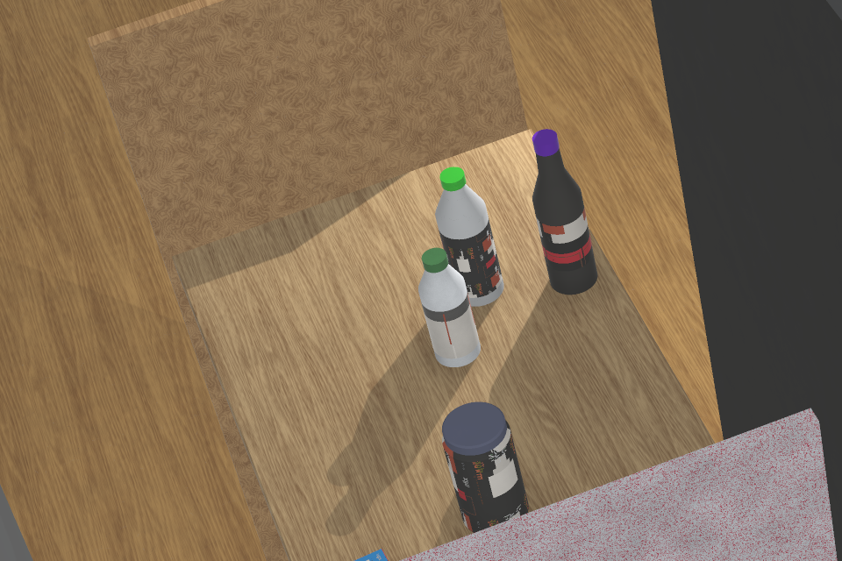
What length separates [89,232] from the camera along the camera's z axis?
509.0 centimetres

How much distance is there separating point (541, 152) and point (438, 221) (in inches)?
6.44

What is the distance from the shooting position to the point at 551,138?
3.210 m

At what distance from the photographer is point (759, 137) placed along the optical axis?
323.3 cm

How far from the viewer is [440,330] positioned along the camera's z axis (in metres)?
3.252

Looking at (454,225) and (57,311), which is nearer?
(454,225)

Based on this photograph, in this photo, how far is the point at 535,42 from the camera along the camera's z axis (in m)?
5.257

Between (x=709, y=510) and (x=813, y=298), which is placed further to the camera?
(x=813, y=298)

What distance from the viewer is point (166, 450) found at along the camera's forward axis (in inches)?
182.04

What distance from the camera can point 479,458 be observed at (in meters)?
2.987

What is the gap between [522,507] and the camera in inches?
120.78

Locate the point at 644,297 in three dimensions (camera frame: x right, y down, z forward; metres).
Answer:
(0.385, 0.030, 4.677)

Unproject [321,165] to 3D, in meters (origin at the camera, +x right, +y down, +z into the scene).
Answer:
(-0.133, -0.154, 3.617)

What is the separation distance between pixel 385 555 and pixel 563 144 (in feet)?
6.939

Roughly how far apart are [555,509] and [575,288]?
0.765m

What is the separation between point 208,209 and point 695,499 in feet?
3.779

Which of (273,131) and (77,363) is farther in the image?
(77,363)
